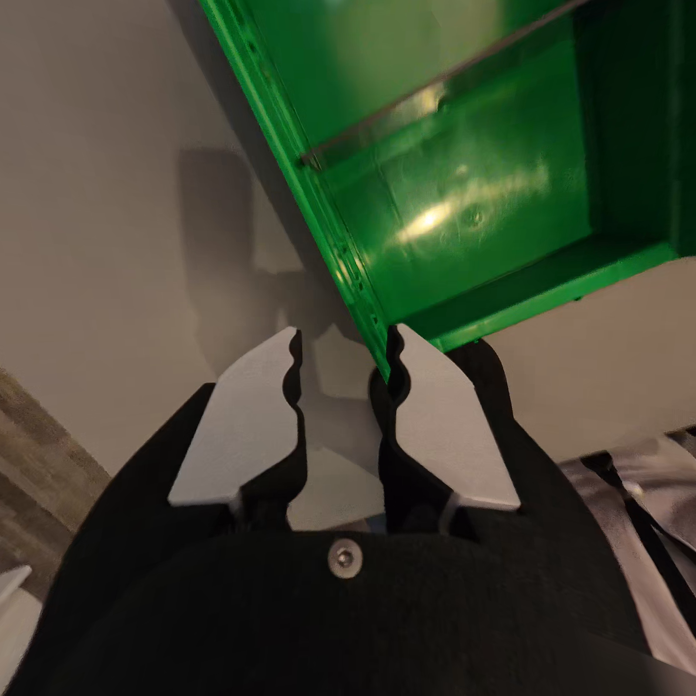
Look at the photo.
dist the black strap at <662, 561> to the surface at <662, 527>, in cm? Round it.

4 cm.

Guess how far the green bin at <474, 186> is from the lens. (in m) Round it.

0.22 m.

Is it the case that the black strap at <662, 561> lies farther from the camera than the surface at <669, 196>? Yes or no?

Yes.

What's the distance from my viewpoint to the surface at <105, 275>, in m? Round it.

0.25 m.

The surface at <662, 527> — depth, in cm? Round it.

32 cm.

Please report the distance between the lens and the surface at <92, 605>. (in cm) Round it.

5 cm.

